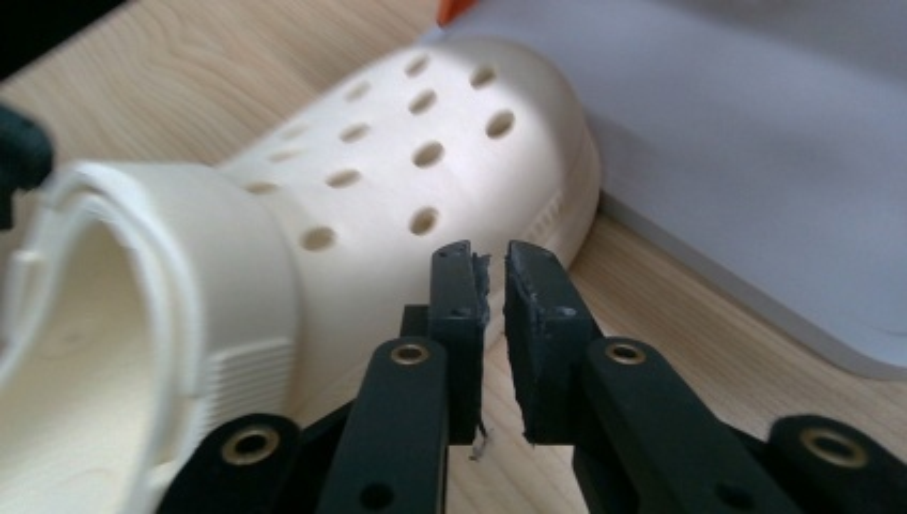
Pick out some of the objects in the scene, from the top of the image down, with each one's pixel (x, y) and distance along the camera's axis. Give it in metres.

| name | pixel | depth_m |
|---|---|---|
| white plastic board | [760, 144] | 0.174 |
| white clog shoe | [212, 350] | 0.083 |

